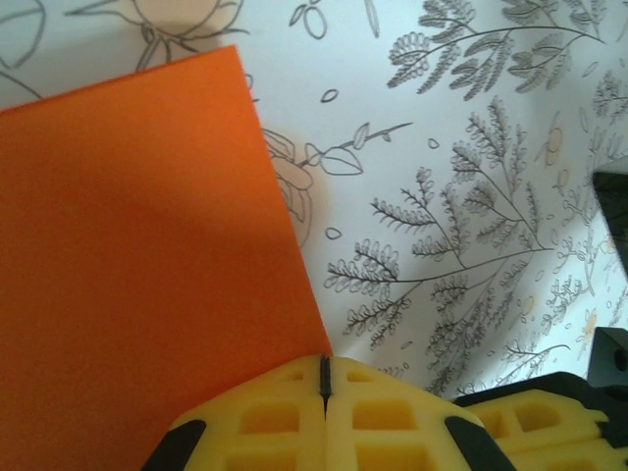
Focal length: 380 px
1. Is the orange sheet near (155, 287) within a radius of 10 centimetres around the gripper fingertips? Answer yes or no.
yes
